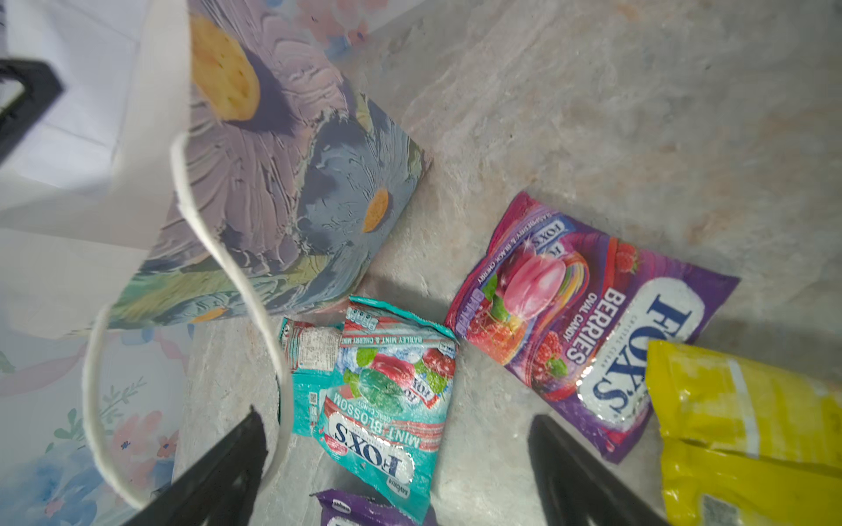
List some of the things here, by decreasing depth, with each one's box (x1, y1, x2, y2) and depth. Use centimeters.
teal candy packet: [279, 319, 341, 436]; 34.5 cm
teal candy packet: [314, 296, 457, 523]; 27.7 cm
purple candy packet: [446, 192, 739, 462]; 21.0 cm
floral paper gift bag: [98, 0, 430, 329]; 18.6 cm

